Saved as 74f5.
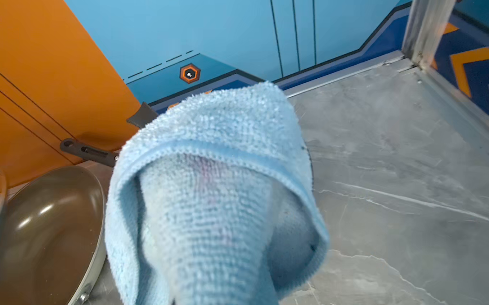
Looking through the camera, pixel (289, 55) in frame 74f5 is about 521 millimeters away.
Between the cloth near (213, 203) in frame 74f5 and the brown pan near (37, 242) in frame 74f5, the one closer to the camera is the cloth.
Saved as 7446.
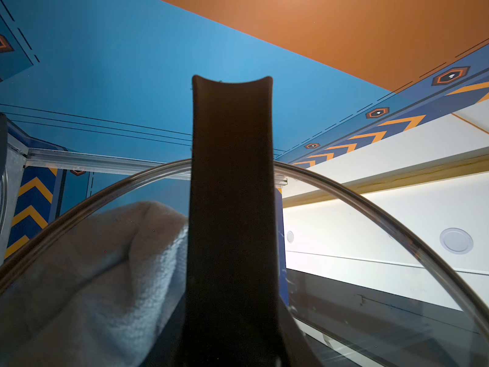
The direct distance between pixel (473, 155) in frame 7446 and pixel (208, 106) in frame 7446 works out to 1842 millimeters.
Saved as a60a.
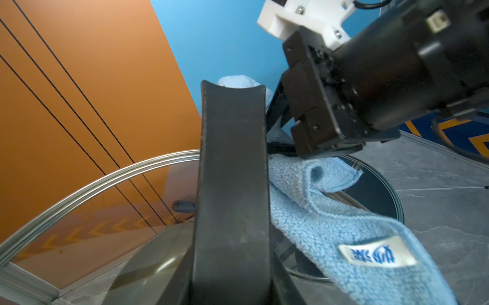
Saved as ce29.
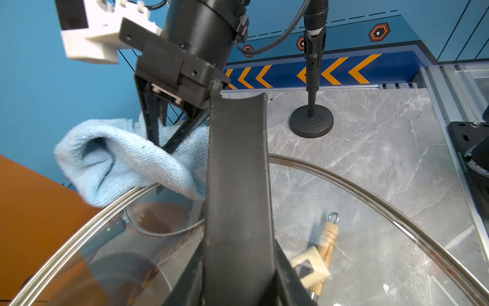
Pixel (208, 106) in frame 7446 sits 92 millimeters from the camera.
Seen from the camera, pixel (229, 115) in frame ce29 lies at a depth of 95 millimeters.
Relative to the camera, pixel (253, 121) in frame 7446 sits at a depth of 92 millimeters.
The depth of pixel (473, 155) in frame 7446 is 1306 millimeters.
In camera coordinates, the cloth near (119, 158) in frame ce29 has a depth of 165 millimeters.
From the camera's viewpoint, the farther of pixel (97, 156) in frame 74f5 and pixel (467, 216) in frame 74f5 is pixel (97, 156) in frame 74f5.
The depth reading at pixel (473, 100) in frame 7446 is 453 millimeters.
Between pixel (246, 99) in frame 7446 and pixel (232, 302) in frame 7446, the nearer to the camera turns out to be pixel (232, 302) in frame 7446.
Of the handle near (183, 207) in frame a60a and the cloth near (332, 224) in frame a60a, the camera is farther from the handle.
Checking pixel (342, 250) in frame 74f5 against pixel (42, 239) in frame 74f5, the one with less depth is pixel (342, 250) in frame 74f5.
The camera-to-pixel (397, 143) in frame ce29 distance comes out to 388 millimeters.
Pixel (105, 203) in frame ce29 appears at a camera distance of 167 millimeters.
